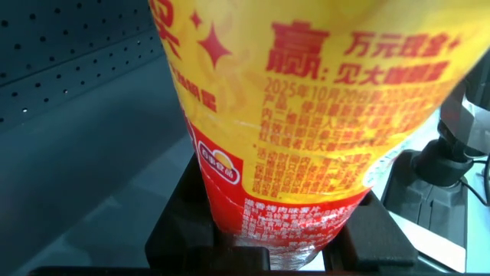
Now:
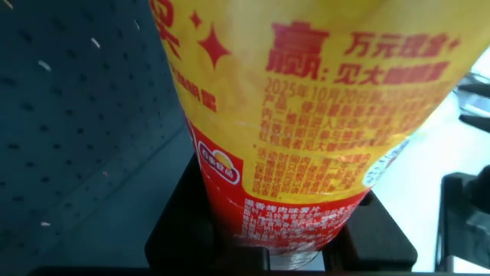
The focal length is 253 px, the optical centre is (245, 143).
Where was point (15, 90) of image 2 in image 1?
out of view
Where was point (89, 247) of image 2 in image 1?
[55, 128]
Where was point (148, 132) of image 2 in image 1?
[126, 45]
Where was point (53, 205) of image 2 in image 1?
[25, 78]
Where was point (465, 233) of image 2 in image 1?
[402, 195]
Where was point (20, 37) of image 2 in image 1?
out of view
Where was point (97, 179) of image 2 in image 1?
[71, 71]
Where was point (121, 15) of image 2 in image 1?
out of view
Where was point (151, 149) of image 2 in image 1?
[127, 64]
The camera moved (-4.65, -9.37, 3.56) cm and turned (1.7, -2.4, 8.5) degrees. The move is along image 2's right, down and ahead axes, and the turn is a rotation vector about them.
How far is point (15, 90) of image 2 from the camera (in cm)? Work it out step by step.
In image 1: out of view, so can't triangulate
Estimated depth ≈ 18.8 cm
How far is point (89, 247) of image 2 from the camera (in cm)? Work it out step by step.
In image 1: (55, 128)
Lens distortion: small
Corrected for the turn = (55, 128) rotated by (-1.7, 2.4, -8.5) degrees = (71, 162)
Parallax in y = 162 - 247 = -85 px
Pixels from centre = 162 - 143 = 19 px
Depth = (focal length × move down - pixels from centre × move ahead) / parallax = (253 × (-9.37) - 19 × 3.56) / (-85) = (-2370.61 - 67.64) / (-85) = -2438.25 / (-85) = 28.7 cm
